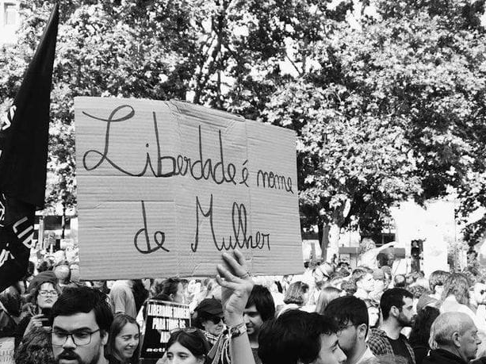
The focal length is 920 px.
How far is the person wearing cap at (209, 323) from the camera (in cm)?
673.8
